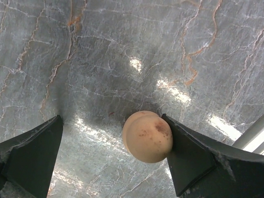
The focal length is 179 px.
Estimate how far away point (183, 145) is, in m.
0.102
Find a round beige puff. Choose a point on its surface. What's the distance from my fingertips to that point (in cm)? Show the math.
Where the fingertips would meet: at (110, 119), depth ~ 15.0 cm
Round beige puff: at (147, 136), depth ~ 11.7 cm
Forward = object depth - fingertip depth = 11.7 - 15.0 = -3.3 cm
Right of the fingertips ~ 2.4 cm
Down from the fingertips ~ 0.7 cm
Total distance = sqrt(forward**2 + right**2 + down**2) = sqrt((-3.3)**2 + 2.4**2 + 0.7**2) = 4.1 cm
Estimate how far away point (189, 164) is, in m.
0.095
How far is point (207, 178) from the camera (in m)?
0.077
